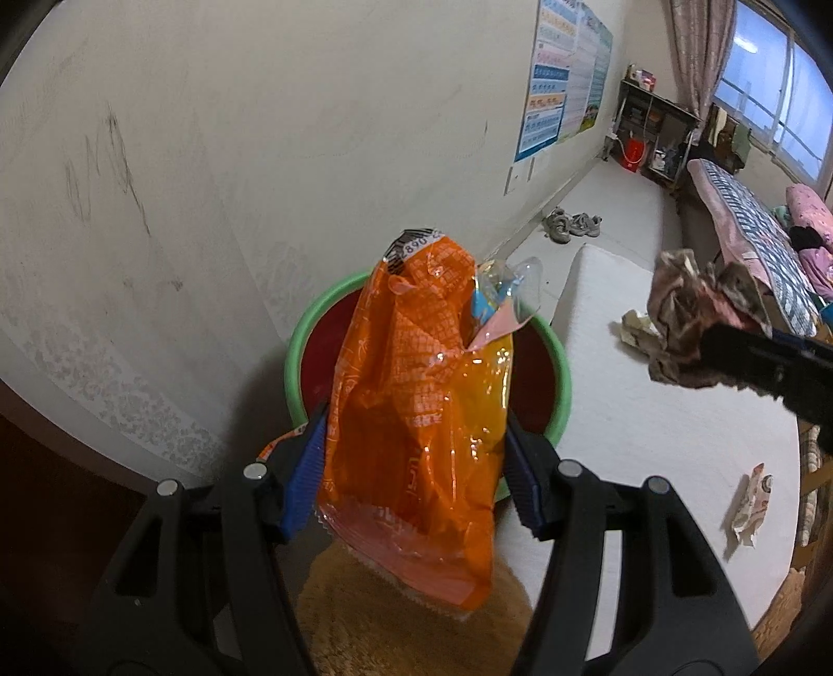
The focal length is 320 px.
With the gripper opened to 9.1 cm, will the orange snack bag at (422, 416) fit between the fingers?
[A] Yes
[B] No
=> A
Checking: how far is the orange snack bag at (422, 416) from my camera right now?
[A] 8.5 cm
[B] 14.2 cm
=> A
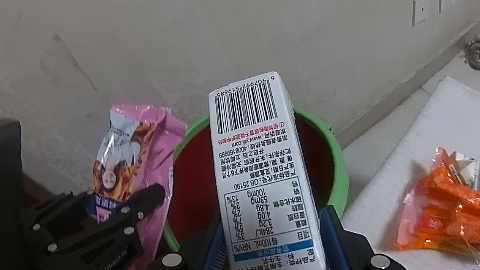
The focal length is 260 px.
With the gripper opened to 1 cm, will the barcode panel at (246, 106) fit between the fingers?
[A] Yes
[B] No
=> B
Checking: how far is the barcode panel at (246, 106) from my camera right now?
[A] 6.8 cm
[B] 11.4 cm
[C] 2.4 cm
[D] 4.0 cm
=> B
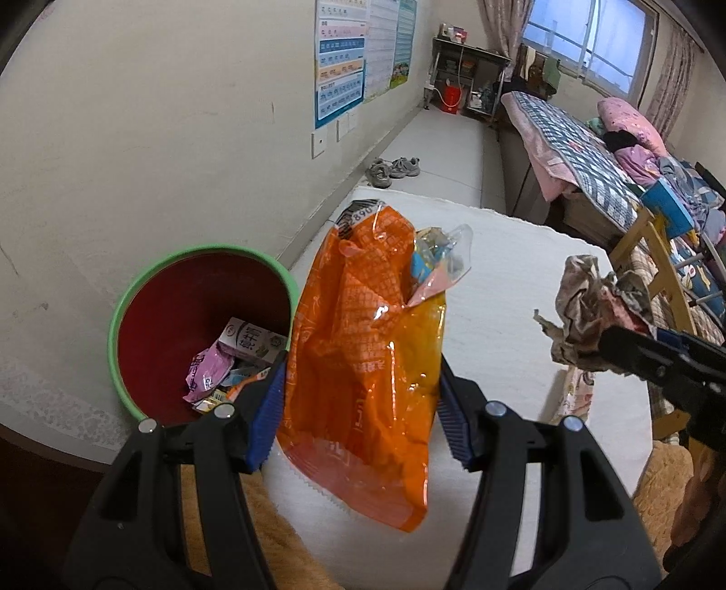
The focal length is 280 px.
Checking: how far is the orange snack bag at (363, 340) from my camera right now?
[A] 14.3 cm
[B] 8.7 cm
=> B
